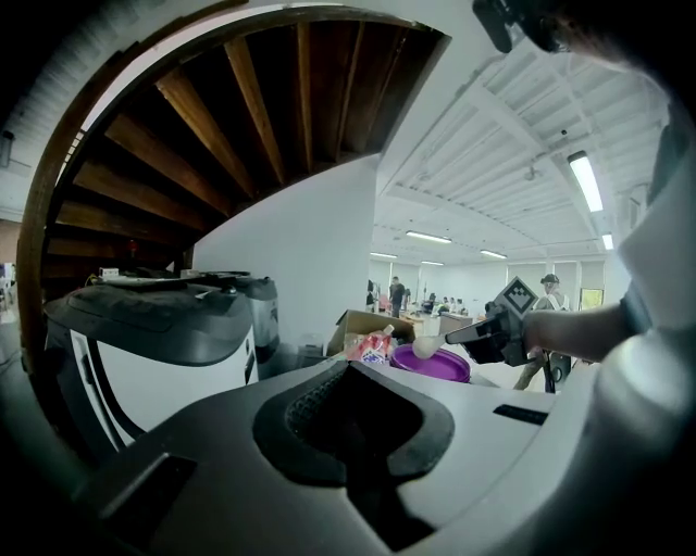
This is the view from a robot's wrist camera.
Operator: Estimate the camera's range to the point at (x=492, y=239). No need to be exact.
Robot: 11 ft.
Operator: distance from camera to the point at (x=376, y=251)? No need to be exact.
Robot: 15 ft.
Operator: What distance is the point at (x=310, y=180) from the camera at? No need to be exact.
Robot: 5 ft.
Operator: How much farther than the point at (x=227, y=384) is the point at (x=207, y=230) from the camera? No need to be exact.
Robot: 3 ft.
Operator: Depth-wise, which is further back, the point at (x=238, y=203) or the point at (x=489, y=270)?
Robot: The point at (x=489, y=270).
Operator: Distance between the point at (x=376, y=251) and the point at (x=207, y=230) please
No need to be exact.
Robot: 13 ft.
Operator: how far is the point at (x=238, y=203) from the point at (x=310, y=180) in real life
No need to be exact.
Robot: 2 ft.
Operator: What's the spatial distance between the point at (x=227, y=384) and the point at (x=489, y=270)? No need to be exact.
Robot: 20 ft.
